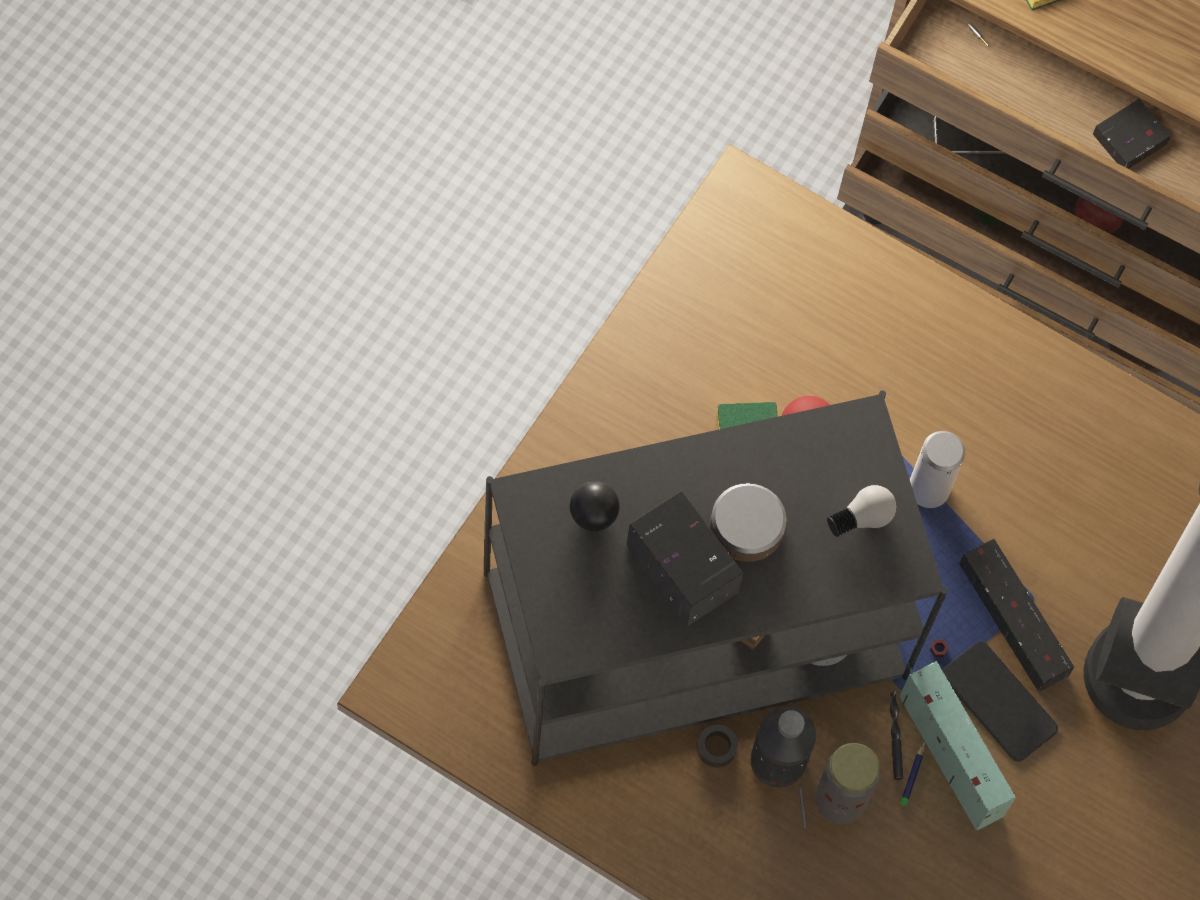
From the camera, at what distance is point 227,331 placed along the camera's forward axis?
15.916 feet

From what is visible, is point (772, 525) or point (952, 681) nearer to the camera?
point (772, 525)

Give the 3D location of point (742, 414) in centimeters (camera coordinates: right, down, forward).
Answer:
(18.0, -4.5, 379.6)

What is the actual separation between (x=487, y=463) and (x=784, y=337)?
39.84 inches

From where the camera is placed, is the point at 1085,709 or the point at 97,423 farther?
the point at 97,423

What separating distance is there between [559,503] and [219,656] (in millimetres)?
1348

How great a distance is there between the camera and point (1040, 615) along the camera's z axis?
3.708 meters

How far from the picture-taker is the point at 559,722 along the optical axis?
3.652 metres

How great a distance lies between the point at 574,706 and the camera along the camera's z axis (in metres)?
3.502

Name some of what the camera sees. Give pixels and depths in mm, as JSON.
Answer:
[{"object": "box", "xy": [684, 558], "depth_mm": 3343}, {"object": "phone", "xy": [1000, 701], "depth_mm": 3694}]

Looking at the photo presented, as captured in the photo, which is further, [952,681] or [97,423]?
[97,423]

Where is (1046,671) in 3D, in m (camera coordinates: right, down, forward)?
(0.546, 0.271, 3.681)

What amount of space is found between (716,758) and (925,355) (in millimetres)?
616

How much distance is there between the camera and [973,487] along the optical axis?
150.03 inches

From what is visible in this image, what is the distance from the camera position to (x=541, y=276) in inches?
193.47

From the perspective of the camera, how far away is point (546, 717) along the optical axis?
3.496 meters

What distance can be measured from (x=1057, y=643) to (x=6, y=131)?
2142 millimetres

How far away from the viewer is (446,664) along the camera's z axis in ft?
12.104
